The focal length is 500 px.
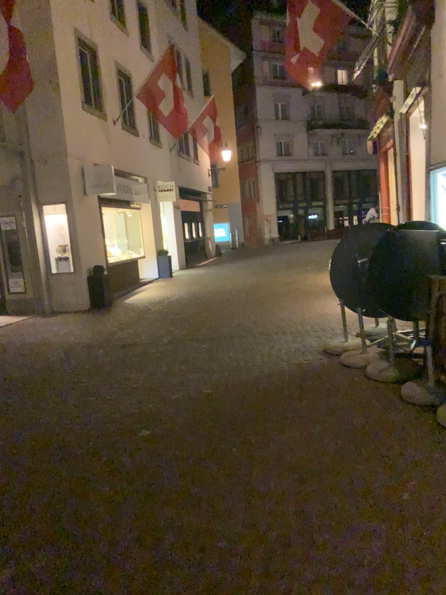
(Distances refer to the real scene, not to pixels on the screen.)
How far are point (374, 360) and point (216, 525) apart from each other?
2599 mm

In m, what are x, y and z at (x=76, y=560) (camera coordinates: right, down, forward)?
(-0.70, 1.29, 2.38)

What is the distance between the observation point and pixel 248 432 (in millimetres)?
3477

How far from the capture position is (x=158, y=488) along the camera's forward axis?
2900 millimetres

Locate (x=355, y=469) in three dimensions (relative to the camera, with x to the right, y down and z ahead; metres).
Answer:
(0.75, 1.00, 2.79)

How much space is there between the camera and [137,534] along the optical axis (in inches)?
98.0

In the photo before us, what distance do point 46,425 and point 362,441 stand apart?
8.46ft

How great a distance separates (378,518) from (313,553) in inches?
15.1

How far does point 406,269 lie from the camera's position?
4500mm

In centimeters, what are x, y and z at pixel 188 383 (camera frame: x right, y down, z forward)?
(-33, 89, 477)

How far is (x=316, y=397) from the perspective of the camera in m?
3.96

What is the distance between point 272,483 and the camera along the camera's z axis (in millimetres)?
2771

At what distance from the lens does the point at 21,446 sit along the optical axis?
3799 mm

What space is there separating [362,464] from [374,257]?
246 cm

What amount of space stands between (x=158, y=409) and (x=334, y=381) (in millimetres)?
1532

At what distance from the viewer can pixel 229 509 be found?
2.58 m

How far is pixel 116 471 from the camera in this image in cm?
319
